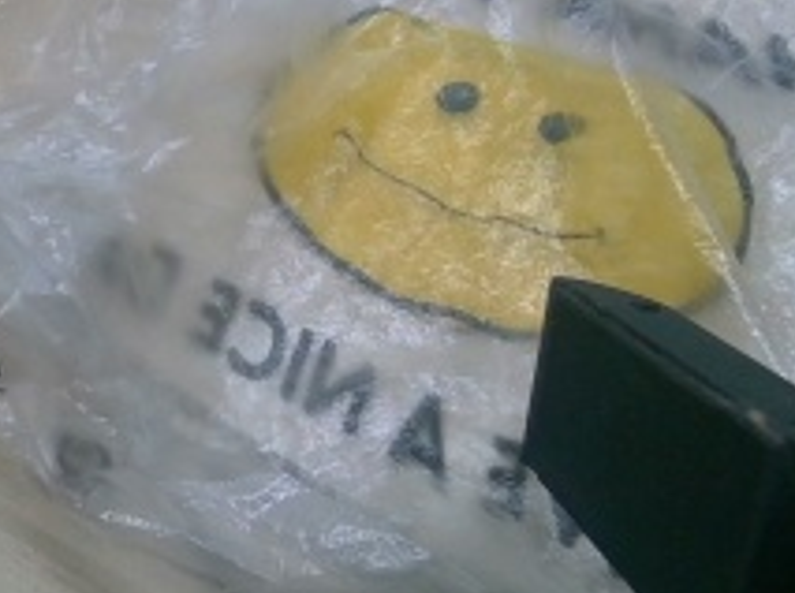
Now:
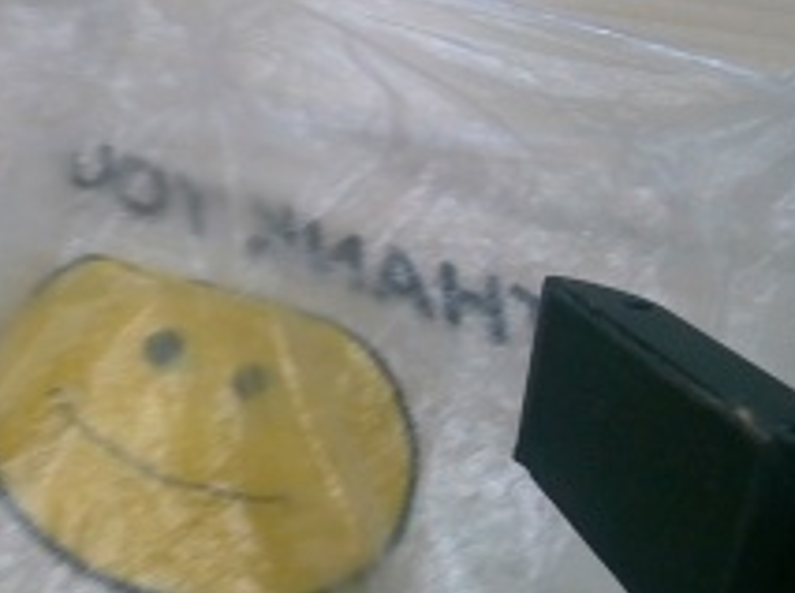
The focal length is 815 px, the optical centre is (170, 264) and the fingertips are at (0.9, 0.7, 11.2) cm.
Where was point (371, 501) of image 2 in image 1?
[697, 243]
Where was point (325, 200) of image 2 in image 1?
out of view
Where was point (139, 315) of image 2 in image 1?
[430, 67]
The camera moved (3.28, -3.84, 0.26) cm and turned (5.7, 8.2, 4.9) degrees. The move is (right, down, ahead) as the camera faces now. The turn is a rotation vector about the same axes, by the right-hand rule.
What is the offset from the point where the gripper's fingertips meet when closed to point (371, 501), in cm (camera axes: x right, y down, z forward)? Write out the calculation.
In image 1: (697, 243)
Lens distortion: small
Without the rotation = (697, 243) rotated by (-5.7, -8.2, -4.9) degrees = (545, 286)
Disparity in y = 286 - 501 = -215 px
Pixels from centre = 286 - 264 = 22 px
Depth = (focal length * move down - pixels from centre * move ahead) / disparity = (815 * (-3.84) - 22 * 0.26) / (-215) = (-3129.6 - 5.72) / (-215) = -3135.32 / (-215) = 14.6 cm
Right of the camera = (x - centre x) * depth / focal length = (371 - 170) * 14.6 / 815 = 3.6 cm
Down from the camera = (y - centre y) * depth / focal length = (501 - 264) * 14.6 / 815 = 4.2 cm
Offset = (right, down, depth) - fingertips = (3.6, 4.2, 14.6) - (0.9, 0.7, 11.2) = (2.7, 3.5, 3.4) cm
Between the fingers? no
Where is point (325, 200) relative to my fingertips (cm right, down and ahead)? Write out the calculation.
In image 1: out of view, so can't triangulate
Depth ~ 19.2 cm
Right of the camera = (x - centre x) * depth / focal length = (325 - 170) * 19.2 / 815 = 3.7 cm
Down from the camera = (y - centre y) * depth / focal length = (200 - 264) * 19.2 / 815 = -1.5 cm
Offset = (right, down, depth) - fingertips = (3.7, -1.5, 19.2) - (0.9, 0.7, 11.2) = (2.8, -2.2, 8.0) cm
Between the fingers? no
